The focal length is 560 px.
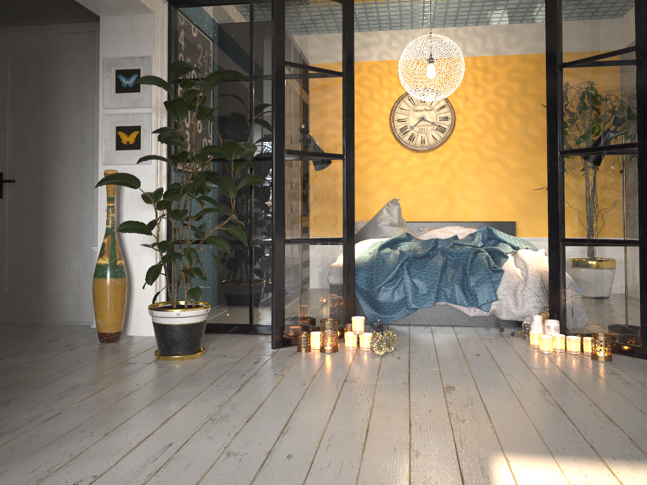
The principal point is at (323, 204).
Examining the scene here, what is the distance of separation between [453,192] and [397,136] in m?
0.89

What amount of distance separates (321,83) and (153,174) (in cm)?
131

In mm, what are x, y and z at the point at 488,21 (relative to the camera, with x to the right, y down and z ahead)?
(1817, -2016, 6172)

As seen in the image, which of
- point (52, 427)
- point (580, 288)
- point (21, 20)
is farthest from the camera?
point (21, 20)

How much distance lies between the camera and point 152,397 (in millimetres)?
2499

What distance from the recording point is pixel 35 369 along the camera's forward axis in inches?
116

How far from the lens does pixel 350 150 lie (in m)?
3.77

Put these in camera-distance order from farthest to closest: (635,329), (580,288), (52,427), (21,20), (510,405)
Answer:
(21,20), (580,288), (635,329), (510,405), (52,427)

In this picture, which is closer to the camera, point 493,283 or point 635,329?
point 635,329

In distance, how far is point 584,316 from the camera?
3410 millimetres

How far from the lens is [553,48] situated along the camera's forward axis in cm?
359

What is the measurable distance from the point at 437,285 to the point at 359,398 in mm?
1738

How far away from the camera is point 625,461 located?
182 cm

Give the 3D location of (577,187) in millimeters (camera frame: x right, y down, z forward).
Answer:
(1572, -102, 3455)

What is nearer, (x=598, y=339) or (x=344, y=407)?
(x=344, y=407)

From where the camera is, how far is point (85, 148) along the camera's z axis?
14.2 ft

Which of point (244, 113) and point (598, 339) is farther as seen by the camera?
point (244, 113)

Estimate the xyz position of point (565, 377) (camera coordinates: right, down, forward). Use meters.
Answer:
(1.21, 0.87, 2.81)

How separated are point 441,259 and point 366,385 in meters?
1.77

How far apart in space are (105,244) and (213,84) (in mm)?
1252

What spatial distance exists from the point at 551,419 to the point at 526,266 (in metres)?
2.00

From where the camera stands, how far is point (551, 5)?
361cm

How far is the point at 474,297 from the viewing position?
400cm
